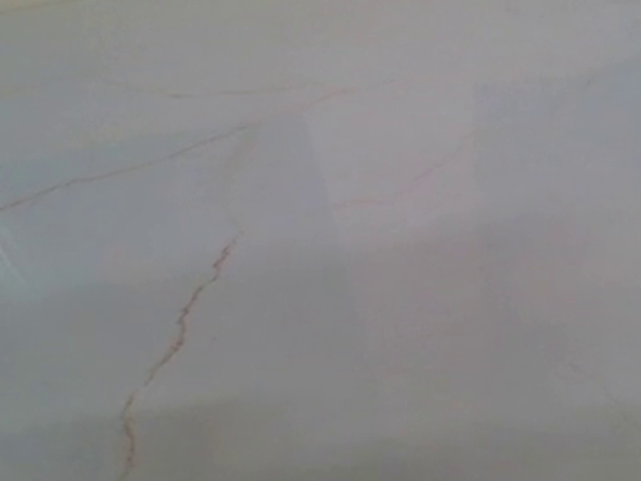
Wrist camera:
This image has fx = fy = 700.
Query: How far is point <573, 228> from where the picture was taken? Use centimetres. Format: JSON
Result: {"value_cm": 22.2}
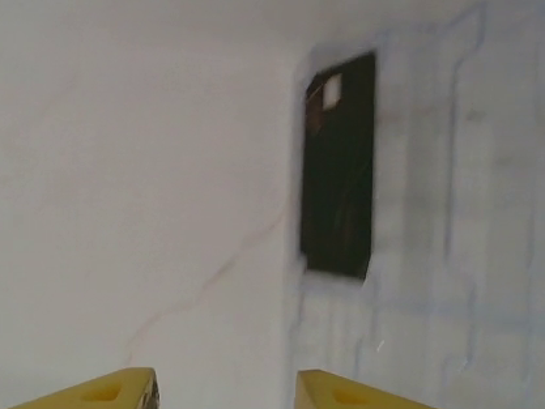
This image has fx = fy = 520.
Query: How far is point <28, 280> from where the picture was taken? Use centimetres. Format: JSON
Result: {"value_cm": 23.8}
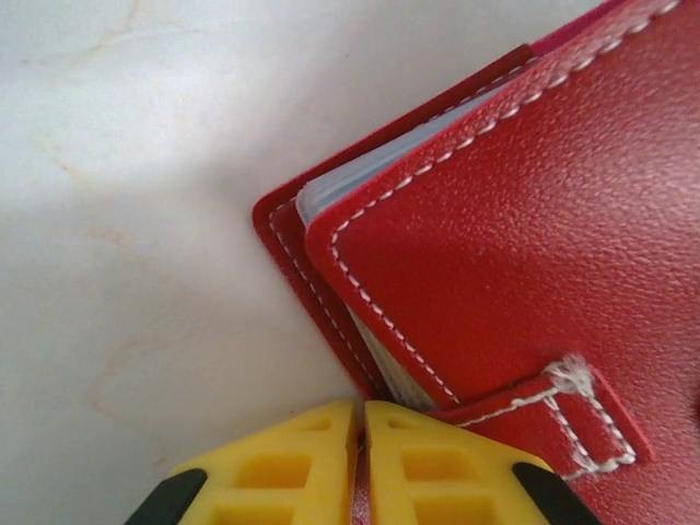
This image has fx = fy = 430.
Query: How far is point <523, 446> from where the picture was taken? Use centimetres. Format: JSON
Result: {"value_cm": 7.3}
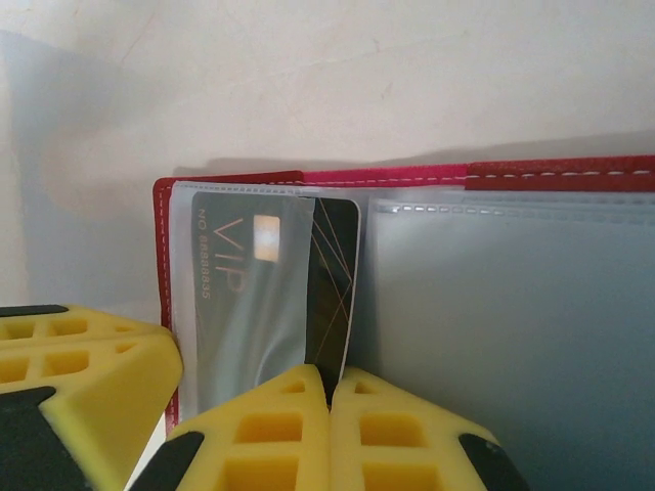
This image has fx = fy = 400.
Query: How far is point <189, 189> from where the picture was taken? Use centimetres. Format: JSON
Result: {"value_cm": 11.4}
